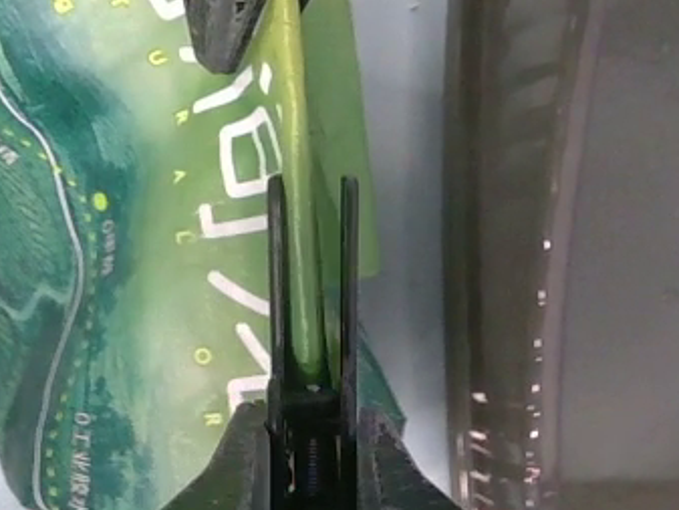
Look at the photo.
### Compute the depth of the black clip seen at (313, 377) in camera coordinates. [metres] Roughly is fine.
The camera is 0.14 metres from the black clip seen at (313, 377).

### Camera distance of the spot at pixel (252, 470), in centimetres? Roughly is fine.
About 11 centimetres from the camera.

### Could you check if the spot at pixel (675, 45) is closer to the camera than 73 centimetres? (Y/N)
Y

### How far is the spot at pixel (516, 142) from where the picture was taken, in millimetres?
Somewhere near 282 millimetres.

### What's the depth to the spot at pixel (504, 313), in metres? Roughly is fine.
0.28 metres, roughly.

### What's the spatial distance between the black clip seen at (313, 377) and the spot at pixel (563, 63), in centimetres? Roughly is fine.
Looks like 17 centimetres.

